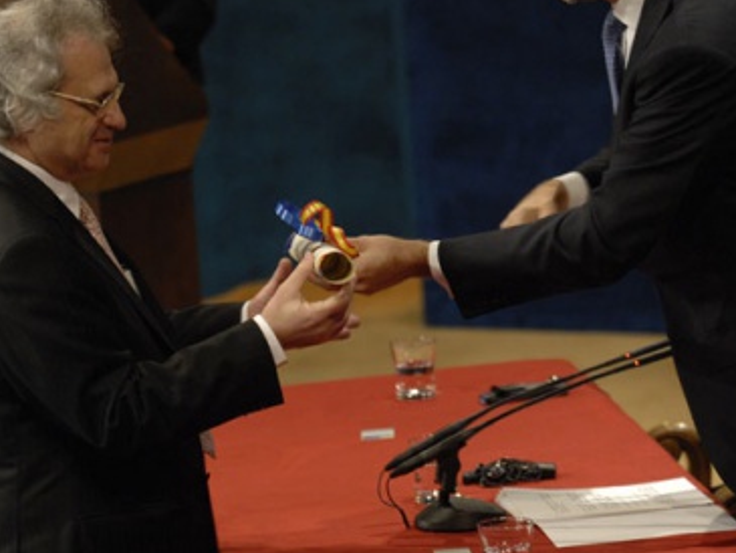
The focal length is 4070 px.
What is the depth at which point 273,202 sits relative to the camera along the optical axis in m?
18.3

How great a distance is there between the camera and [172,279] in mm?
10713

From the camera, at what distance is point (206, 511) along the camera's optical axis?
20.3 ft

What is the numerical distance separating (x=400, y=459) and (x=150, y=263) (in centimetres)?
406

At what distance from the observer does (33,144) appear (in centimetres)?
601

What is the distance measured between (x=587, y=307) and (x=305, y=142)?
303cm

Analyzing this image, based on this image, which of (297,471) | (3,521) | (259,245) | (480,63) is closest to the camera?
(3,521)

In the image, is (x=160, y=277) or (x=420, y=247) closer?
(x=420, y=247)

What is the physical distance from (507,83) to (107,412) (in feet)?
32.6

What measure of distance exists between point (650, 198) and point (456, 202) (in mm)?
9756

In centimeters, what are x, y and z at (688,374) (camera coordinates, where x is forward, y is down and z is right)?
(634, 15, 50)

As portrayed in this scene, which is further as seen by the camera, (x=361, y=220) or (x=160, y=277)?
(x=361, y=220)

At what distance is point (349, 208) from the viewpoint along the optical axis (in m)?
18.5

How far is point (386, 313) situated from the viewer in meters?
17.0

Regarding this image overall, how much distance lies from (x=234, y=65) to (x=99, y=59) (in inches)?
481

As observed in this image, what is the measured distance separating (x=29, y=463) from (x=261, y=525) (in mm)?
882

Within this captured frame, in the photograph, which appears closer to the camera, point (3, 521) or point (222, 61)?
point (3, 521)

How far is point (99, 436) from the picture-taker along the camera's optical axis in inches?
225

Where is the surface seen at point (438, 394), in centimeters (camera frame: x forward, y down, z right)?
(811, 23, 14)

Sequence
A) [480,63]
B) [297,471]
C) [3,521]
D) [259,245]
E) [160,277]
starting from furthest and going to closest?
[259,245] > [480,63] > [160,277] > [297,471] > [3,521]

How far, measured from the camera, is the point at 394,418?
7.80 metres

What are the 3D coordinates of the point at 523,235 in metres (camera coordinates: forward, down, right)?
(6.43, -0.07, 0.25)

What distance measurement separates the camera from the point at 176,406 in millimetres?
5839
